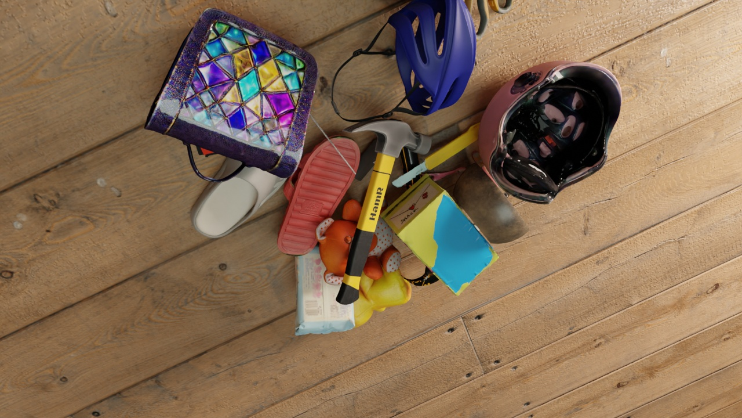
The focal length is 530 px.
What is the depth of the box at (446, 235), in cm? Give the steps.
Opposite edges: (403, 193), (478, 274)
Actual size ≈ 20.8 cm
Size in pixels = sqrt((478 - 403)^2 + (274 - 193)^2) = 110 px
Distance = focal length * actual size / size in pixels = 530 * 20.8 / 110 = 100.2 cm
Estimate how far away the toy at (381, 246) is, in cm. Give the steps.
Opposite edges: (317, 227), (398, 269)
Actual size ≈ 16.9 cm
Size in pixels = sqrt((398 - 317)^2 + (269 - 227)^2) = 91 px
Distance = focal length * actual size / size in pixels = 530 * 16.9 / 91 = 98.4 cm
